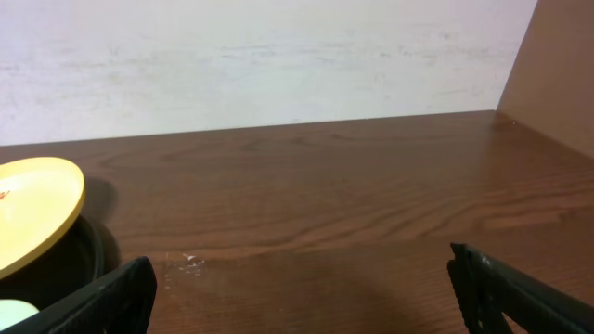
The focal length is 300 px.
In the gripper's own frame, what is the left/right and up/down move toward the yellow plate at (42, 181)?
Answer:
Left: 13 inches, then down: 4 inches
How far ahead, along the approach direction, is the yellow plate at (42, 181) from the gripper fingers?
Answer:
Approximately 11 inches
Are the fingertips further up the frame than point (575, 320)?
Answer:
Yes
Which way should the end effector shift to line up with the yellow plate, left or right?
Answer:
Left
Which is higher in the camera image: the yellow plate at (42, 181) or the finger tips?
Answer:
The yellow plate at (42, 181)
